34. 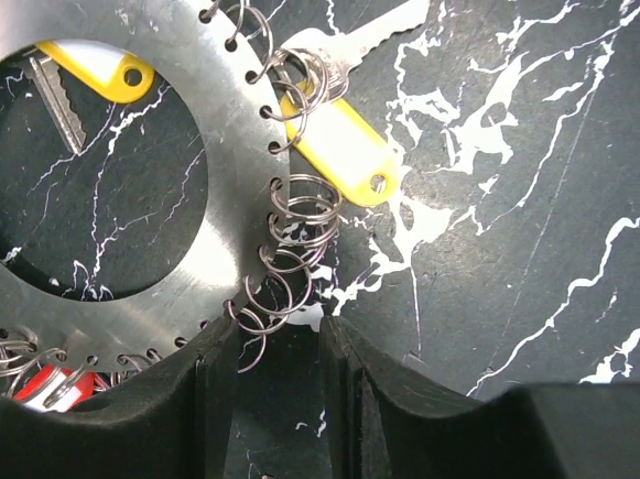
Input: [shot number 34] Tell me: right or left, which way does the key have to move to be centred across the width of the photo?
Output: Right.
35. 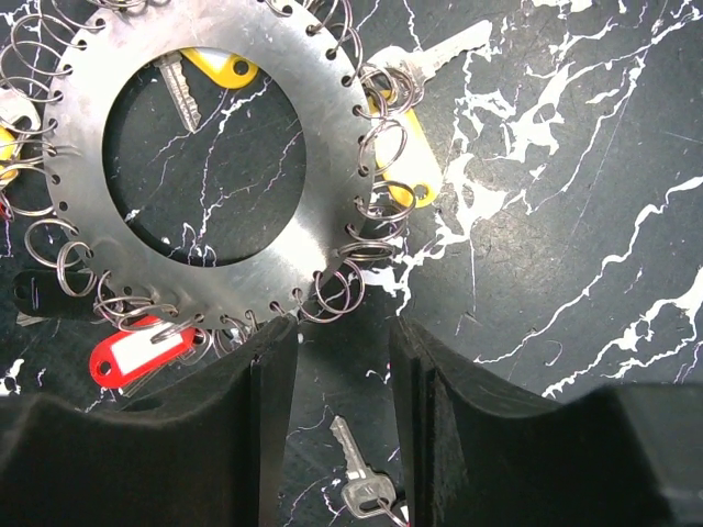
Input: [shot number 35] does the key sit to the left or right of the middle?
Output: Left.
